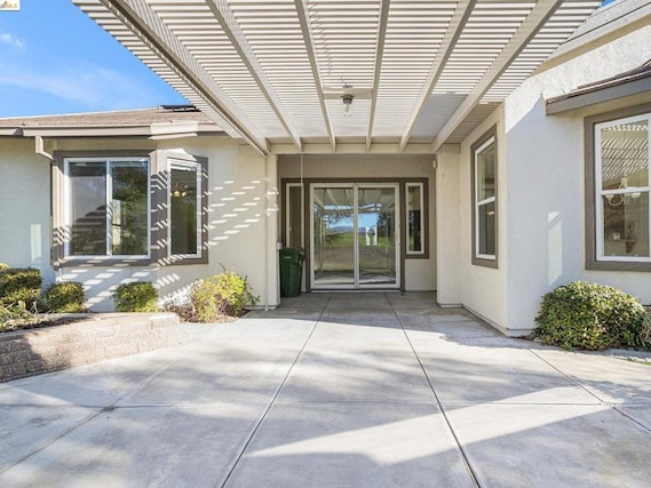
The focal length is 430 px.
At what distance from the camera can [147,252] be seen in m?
7.88

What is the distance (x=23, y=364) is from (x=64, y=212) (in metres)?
4.10

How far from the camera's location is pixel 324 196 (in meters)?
11.1

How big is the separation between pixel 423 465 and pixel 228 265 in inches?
250

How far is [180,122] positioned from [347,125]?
304cm

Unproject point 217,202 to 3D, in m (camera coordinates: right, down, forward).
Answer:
(-2.10, -0.81, 8.41)

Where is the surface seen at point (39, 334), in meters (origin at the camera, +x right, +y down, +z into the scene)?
(-3.12, 0.99, 4.75)

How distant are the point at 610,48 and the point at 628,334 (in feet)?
13.5

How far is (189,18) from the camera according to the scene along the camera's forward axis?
12.6 feet

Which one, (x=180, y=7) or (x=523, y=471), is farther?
(x=180, y=7)

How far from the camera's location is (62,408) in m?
3.73

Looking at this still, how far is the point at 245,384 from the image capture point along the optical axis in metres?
4.22

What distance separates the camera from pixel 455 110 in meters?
6.49

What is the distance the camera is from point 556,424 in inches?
125

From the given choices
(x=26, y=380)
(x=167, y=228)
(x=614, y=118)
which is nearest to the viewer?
(x=26, y=380)

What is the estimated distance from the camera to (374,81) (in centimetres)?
509

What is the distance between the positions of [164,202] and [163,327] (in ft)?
9.46

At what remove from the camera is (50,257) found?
26.8 feet

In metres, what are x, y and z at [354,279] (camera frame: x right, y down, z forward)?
(0.76, 0.93, 11.11)

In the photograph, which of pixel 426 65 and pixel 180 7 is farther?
pixel 426 65

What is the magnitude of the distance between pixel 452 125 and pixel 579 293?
3181 millimetres

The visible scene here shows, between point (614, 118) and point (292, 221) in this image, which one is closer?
point (614, 118)

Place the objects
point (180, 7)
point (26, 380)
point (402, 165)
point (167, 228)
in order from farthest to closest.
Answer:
point (402, 165) > point (167, 228) > point (26, 380) > point (180, 7)
